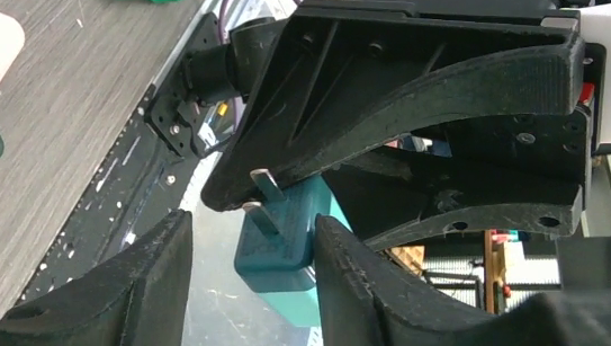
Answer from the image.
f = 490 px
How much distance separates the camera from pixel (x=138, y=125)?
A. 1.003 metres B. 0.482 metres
B
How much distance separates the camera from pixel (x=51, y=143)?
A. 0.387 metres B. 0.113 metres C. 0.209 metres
A
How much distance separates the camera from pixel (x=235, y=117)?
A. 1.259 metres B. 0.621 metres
B
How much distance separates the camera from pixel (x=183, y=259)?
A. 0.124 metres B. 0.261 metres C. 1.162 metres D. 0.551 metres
A
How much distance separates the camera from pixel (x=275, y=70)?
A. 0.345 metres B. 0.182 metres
B
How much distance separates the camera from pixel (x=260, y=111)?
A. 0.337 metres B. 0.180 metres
B
